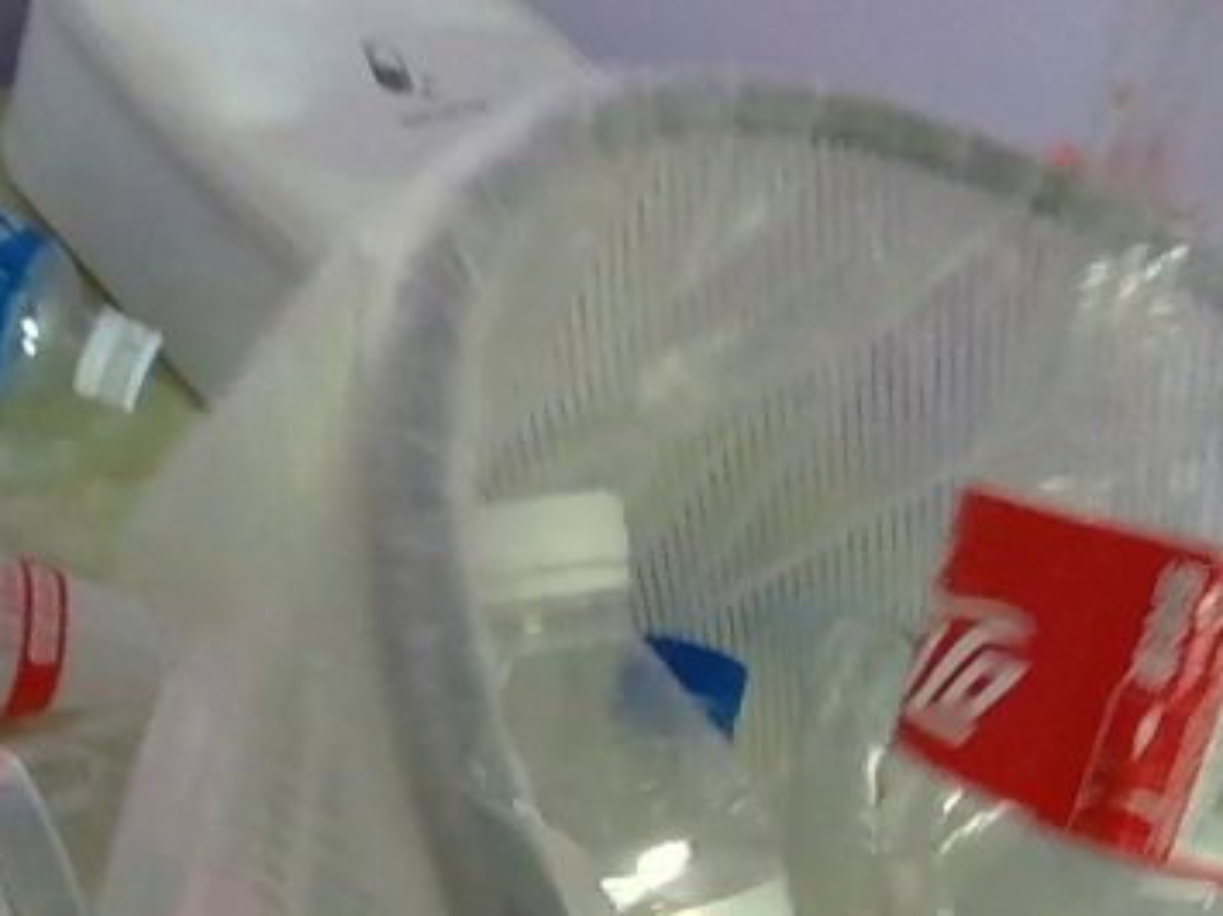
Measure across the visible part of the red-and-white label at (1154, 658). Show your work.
Real size ≈ 4.6 cm
Opposite edges: (1099, 847), (1188, 543)
Apparent size = √((1188 - 1099)² + (847 - 543)²) = 317 px
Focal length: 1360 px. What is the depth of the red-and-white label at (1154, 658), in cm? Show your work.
Depth = focal length × real size / apparent size = 1360 × 4.6 / 317 = 19.7 cm
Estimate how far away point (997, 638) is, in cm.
20.8
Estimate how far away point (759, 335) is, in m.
0.267
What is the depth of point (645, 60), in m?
0.760
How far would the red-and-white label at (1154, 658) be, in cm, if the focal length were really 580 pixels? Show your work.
Depth = focal length × real size / apparent size = 580 × 4.6 / 317 = 8.4 cm
